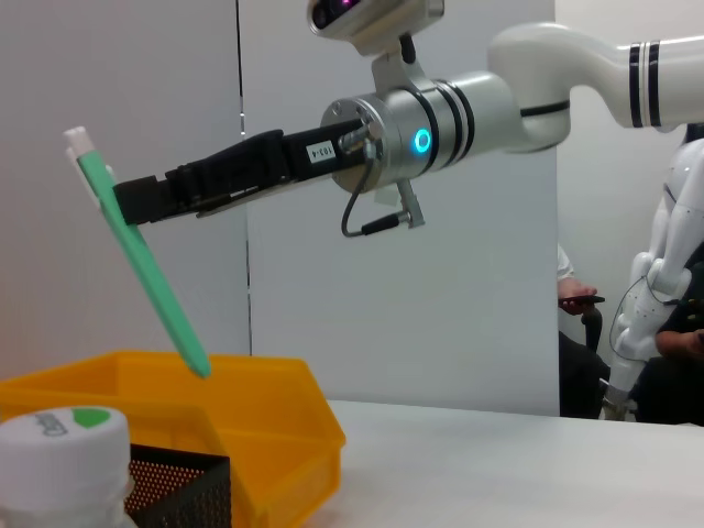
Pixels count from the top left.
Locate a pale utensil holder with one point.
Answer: No pale utensil holder in this image.
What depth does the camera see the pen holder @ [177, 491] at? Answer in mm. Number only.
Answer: 302
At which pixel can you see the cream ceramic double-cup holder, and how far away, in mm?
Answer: Not in view.
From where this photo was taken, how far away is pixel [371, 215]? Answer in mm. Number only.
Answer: 861
